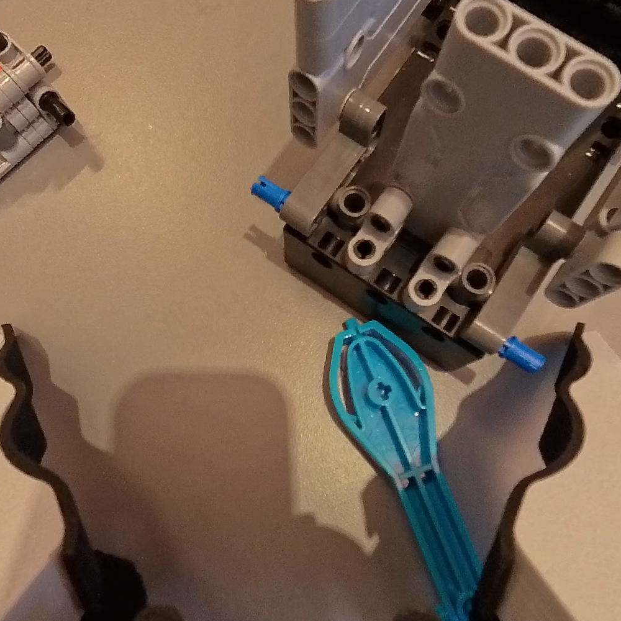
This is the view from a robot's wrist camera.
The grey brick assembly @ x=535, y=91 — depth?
7.0 centimetres
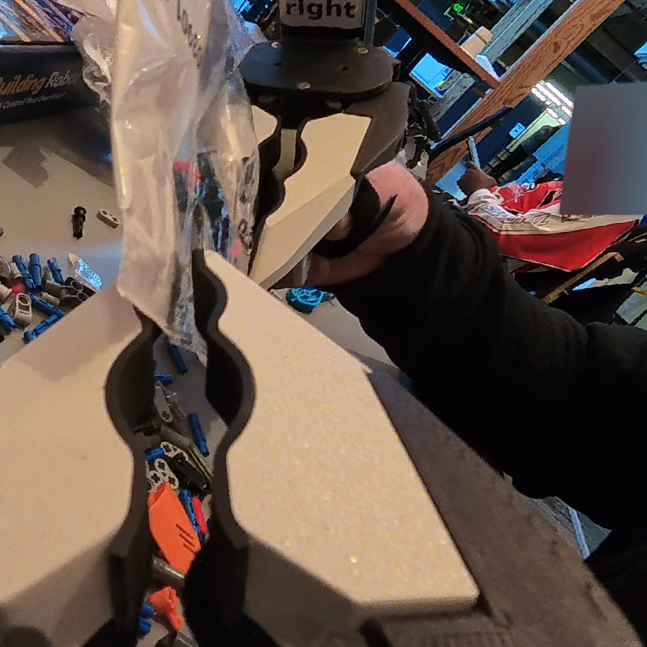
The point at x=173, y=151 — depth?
11.3 centimetres
